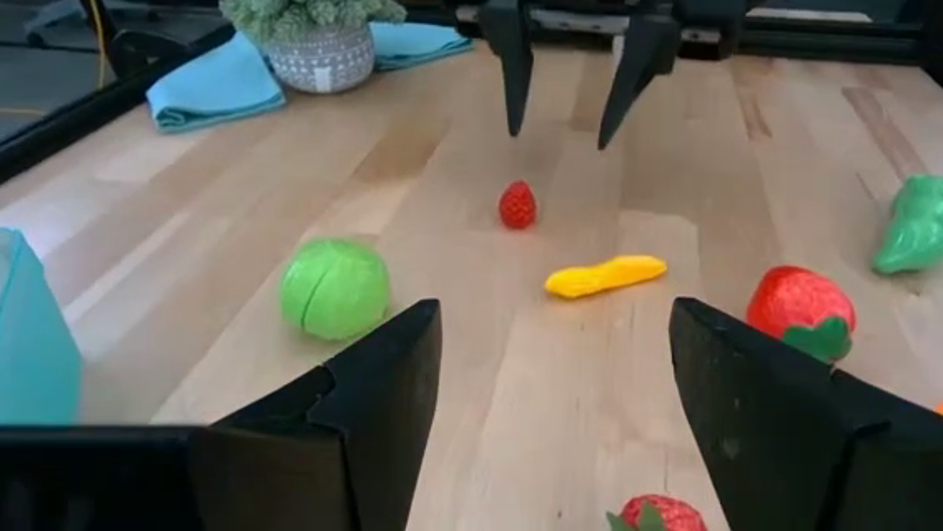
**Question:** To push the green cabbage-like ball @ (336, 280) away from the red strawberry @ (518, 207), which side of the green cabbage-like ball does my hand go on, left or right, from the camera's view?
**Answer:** Right

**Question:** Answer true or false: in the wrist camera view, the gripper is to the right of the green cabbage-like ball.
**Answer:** True

